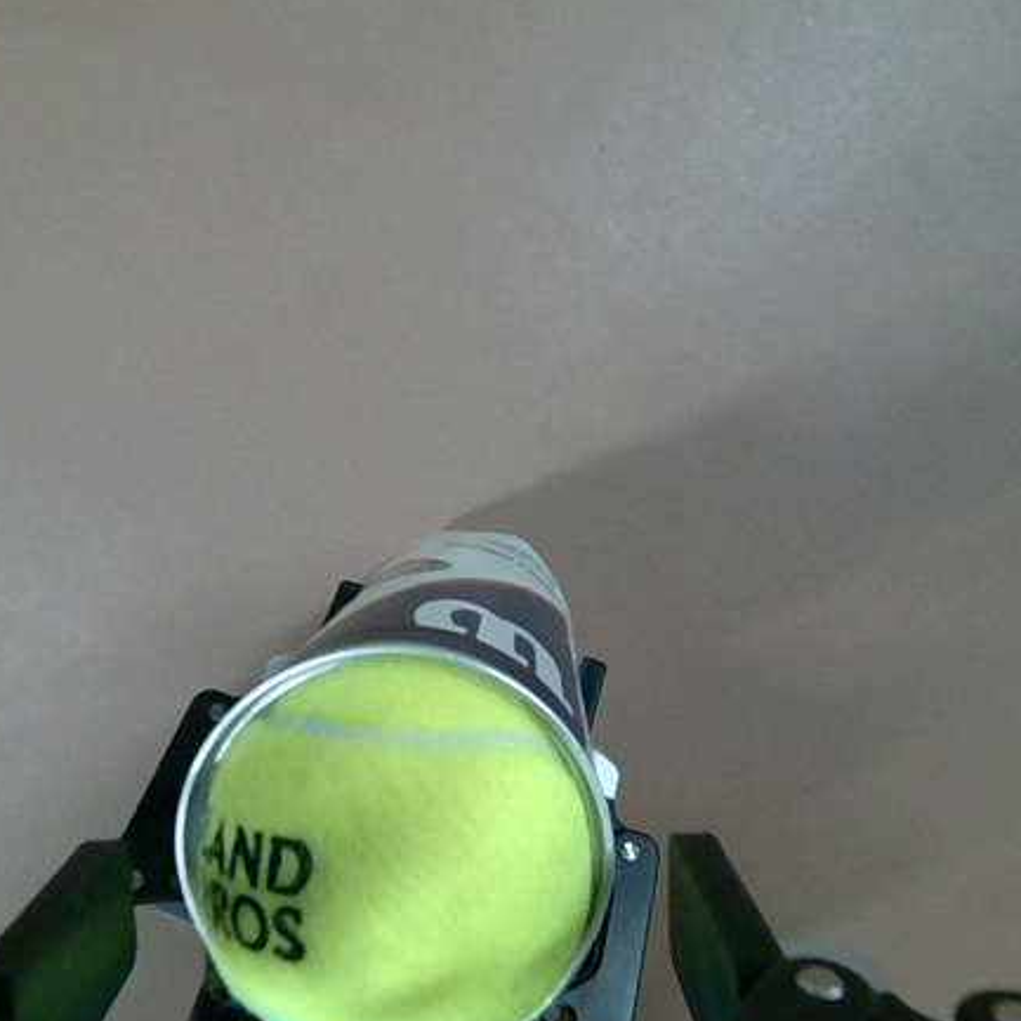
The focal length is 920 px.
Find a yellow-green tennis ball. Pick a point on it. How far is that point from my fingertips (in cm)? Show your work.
Where the fingertips would meet: at (402, 852), depth ≈ 16.4 cm
Yellow-green tennis ball: at (392, 892), depth ≈ 13.8 cm
Ahead = object depth - fingertip depth = 13.8 - 16.4 = -2.6 cm
Right of the fingertips ≈ 0.0 cm
Down from the fingertips ≈ -0.3 cm
Distance = sqrt(ahead^2 + right^2 + down^2) = sqrt((-2.6)^2 + 0.0^2 + (-0.3)^2) = 2.6 cm
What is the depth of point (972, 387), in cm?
34.6
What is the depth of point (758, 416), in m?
0.349
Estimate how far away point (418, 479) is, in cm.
35.5
